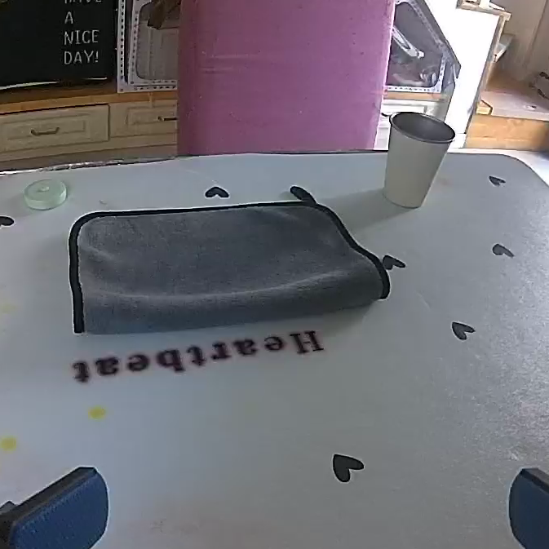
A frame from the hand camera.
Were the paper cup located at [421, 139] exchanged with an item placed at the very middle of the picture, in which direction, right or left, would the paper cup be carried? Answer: left
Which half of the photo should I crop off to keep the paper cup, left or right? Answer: left
